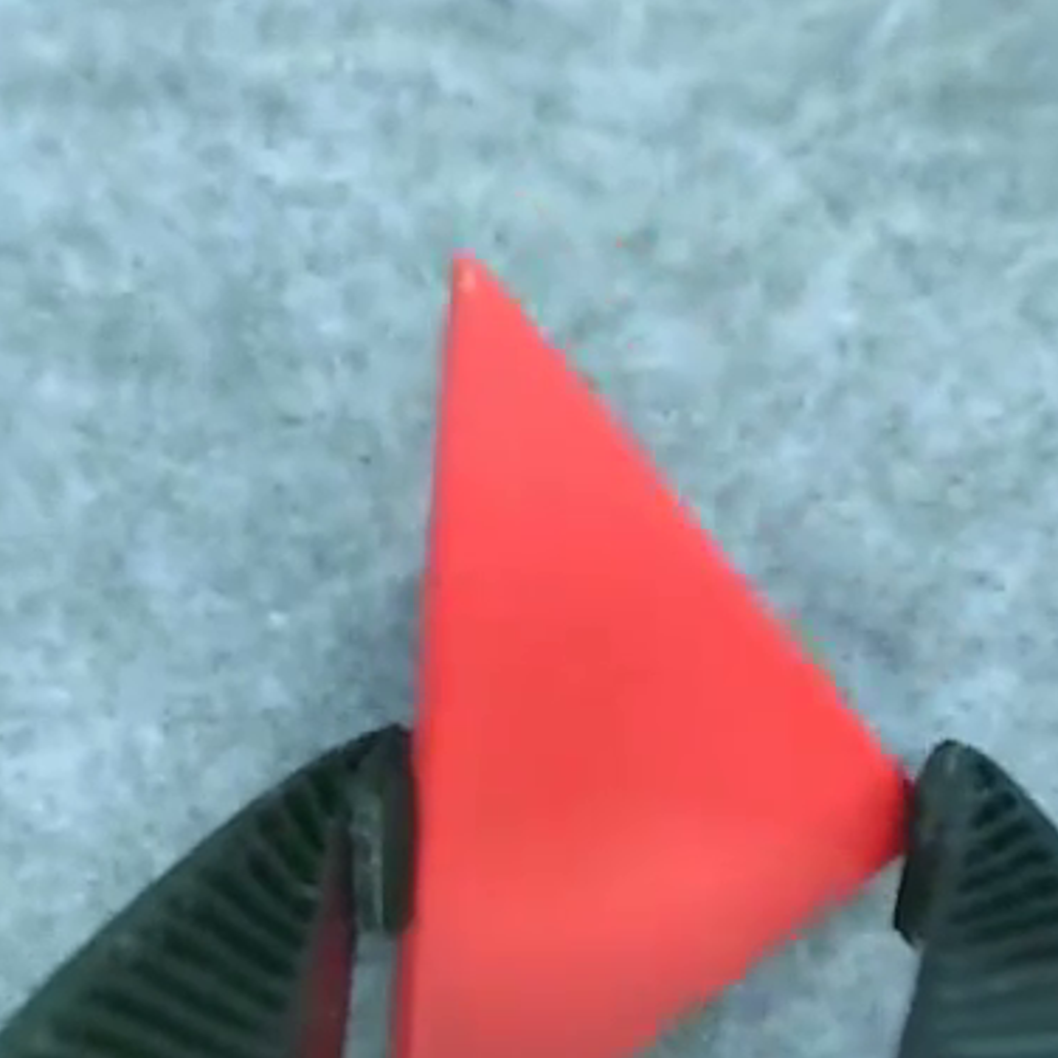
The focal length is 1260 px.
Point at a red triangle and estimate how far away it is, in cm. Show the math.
Pixel: (654, 789)
Edge pixels: (417, 732), (894, 767)
Span in pixels = √((894 − 417)² + (767 − 732)²) = 478 px
Real span ≈ 4.3 cm
Depth = focal length × real span ÷ span in pixels = 1260 × 4.3 ÷ 478 = 11.3 cm
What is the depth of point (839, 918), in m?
0.13
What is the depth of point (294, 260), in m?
0.11
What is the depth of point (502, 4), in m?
0.10
